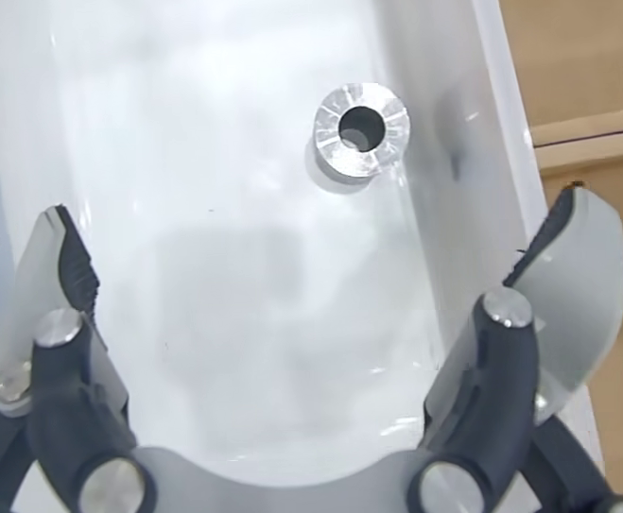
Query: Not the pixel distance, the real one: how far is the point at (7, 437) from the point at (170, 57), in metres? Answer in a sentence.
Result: The point at (170, 57) lies at a distance from the point at (7, 437) of about 0.195 metres.
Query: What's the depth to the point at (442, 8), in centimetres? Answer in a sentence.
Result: In this image, the depth of the point at (442, 8) is roughly 15.2 centimetres.
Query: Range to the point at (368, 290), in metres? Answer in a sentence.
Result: Measured from the camera, the point at (368, 290) is 0.231 metres away.
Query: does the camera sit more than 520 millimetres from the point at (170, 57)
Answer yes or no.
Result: no
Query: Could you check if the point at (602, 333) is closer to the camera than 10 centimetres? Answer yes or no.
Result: yes
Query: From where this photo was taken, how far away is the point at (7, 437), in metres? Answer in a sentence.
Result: The point at (7, 437) is at a depth of 0.080 metres.
